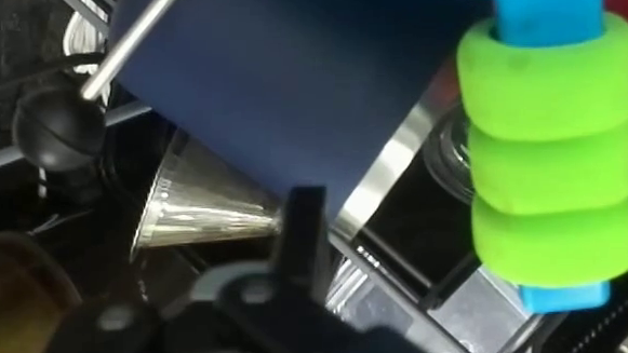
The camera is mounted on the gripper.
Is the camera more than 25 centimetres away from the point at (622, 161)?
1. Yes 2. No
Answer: 2
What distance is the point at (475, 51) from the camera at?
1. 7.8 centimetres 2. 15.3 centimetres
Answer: 2
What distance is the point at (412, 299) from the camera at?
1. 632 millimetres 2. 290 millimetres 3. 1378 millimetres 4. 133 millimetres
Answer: 2
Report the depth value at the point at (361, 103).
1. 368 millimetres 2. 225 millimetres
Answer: 2
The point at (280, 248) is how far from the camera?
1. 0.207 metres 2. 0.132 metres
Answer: 2
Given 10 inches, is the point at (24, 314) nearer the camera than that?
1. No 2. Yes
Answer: 1
